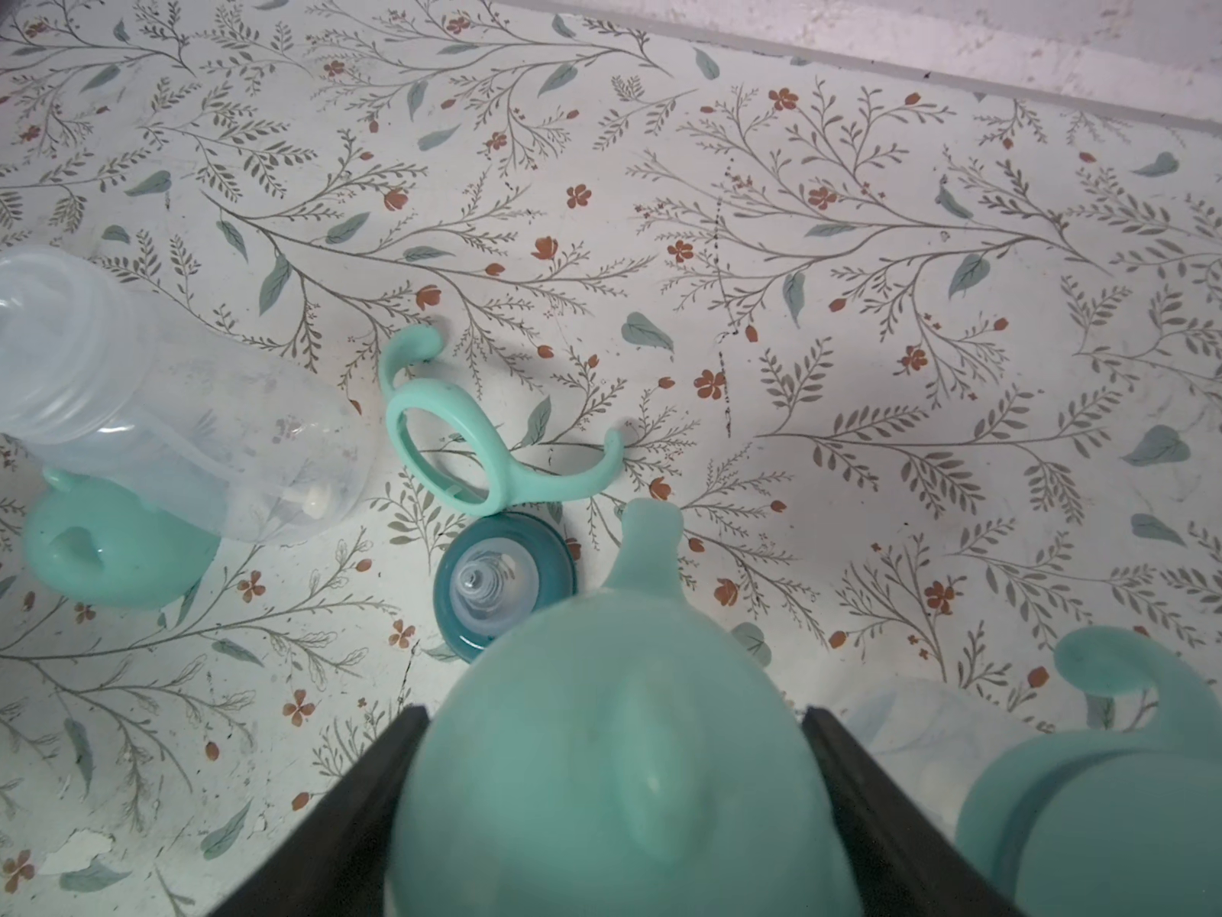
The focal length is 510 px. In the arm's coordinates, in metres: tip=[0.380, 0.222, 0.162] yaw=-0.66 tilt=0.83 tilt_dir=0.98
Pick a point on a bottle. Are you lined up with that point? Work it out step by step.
Bottle: pixel (64, 361)
Where the gripper would land if lowered vertically: (619, 742)
Offset right in the picture ~ -0.156 m
Offset up in the picture ~ 0.085 m
Picture right, in the arm's axes = (cos(yaw), sin(yaw)) = (cos(-0.66), sin(-0.66)) = (0.790, -0.613)
Picture up, in the arm's axes = (-sin(yaw), cos(yaw)) = (0.613, 0.790)
Move = offset right * picture right + offset up * picture up = -0.156 * (0.790, -0.613) + 0.085 * (0.613, 0.790) = (-0.071, 0.163) m
New position = tip + move = (0.380, 0.222) + (-0.071, 0.163) = (0.309, 0.385) m
Distance to move = sqrt((-0.071)**2 + 0.163**2) = 0.178 m
Lined up (within 0.02 m)? 0.178 >= 0.02, so no
